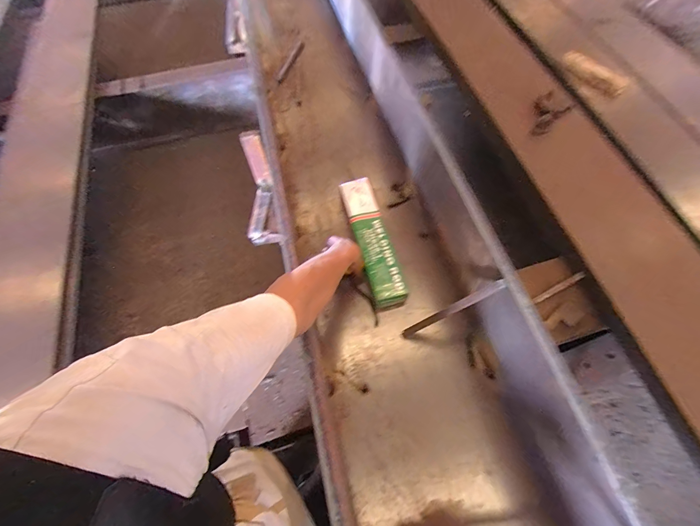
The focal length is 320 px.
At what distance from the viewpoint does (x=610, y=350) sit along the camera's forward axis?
4.656 feet

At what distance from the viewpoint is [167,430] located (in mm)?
214

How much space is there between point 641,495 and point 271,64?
2443 mm

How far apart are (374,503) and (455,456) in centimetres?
17.7

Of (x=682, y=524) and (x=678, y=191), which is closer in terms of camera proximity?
(x=682, y=524)

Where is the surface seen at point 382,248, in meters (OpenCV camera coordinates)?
(0.080, -0.035, 0.780)

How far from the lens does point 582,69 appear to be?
1.967 metres

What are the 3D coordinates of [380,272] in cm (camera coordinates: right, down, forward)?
(7.4, 2.2, 76.1)

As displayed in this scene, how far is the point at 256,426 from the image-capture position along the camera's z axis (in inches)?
43.31

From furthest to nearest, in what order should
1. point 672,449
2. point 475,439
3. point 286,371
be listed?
point 672,449 > point 286,371 > point 475,439

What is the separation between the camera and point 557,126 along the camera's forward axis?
5.343 ft

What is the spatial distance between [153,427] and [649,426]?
1985 mm

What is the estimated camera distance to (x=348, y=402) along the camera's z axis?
67.4cm

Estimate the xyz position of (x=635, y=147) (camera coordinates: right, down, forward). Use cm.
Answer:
(144.5, -58.6, 159.9)

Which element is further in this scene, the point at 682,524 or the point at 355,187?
the point at 682,524

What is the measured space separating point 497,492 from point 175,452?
631mm

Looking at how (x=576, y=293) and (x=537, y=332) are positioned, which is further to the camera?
(x=576, y=293)

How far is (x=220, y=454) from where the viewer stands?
0.467 metres

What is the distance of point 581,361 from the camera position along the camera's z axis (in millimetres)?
1478

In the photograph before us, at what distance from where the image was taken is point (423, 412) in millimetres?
658

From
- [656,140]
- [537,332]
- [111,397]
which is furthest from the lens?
[656,140]

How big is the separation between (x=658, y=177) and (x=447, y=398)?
158.4cm

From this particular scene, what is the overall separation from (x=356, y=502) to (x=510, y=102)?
194.6 cm
